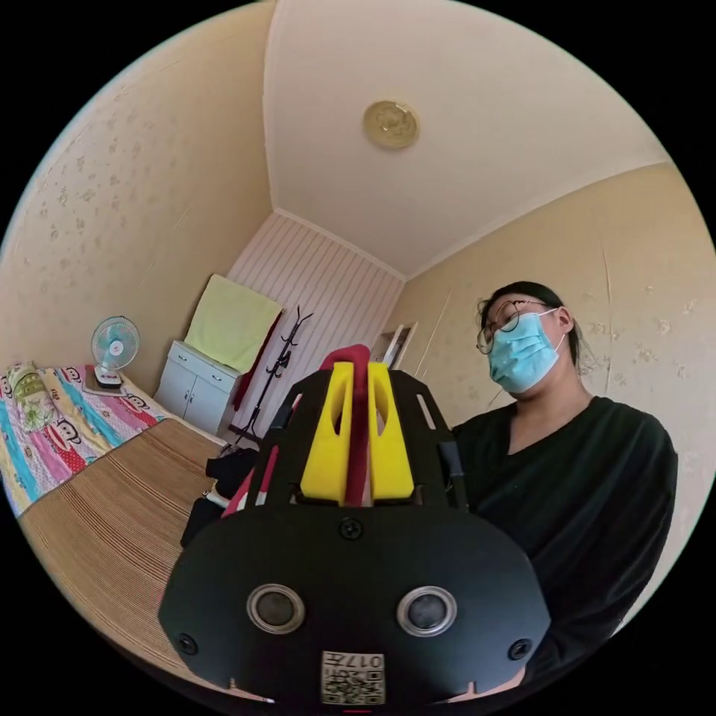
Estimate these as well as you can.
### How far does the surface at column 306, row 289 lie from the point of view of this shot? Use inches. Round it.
It's about 93 in away.

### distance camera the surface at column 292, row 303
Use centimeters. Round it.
Somewhere near 230 cm.

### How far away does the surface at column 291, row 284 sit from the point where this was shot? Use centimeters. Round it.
Its depth is about 229 cm.

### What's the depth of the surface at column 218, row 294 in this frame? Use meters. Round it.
1.78 m.

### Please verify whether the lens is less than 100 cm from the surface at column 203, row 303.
Nope.

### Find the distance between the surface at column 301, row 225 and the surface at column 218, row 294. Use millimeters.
Around 1379 mm, point to point.

